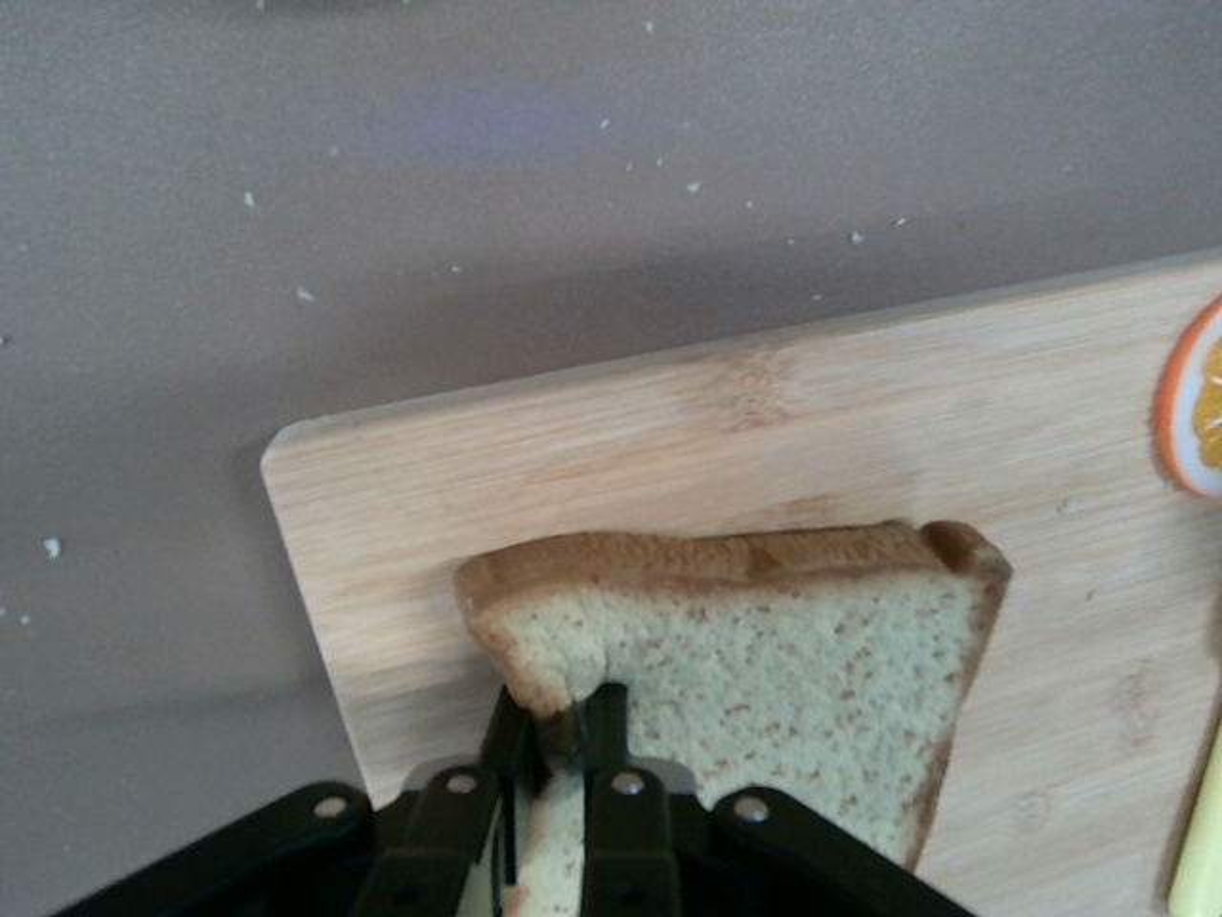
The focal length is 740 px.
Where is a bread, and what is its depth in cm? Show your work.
Pixel: (799, 663)
Opposite edges: (485, 555), (959, 703)
Span in pixels = sqrt((959 - 485)^2 + (703 - 555)^2) = 497 px
Actual span: about 11.0 cm
Distance from the camera = focal length * actual span / span in pixels = 740 * 11.0 / 497 = 16.4 cm
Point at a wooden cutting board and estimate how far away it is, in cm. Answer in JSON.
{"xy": [995, 411], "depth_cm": 17.2}
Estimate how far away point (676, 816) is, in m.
0.12
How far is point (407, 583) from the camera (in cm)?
15.1
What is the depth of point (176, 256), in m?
0.14
